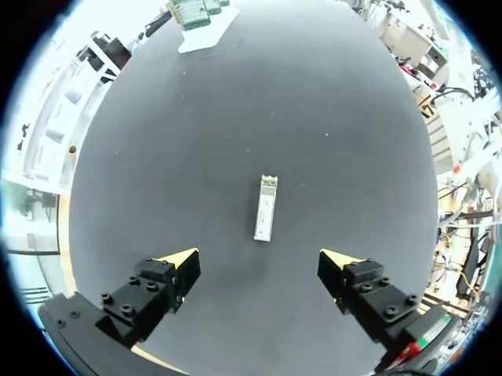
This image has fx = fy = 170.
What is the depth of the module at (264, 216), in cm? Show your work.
Physical span ≈ 5.7 cm
Endpoints: (261, 241), (270, 175)
Span in pixels = √((270 − 261)² + (241 − 175)²) = 67 px
Depth = focal length × physical span ÷ span in pixels = 170 × 5.7 ÷ 67 = 14.5 cm
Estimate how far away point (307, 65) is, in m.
0.17
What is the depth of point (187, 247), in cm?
14.3
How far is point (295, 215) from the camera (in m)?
0.14
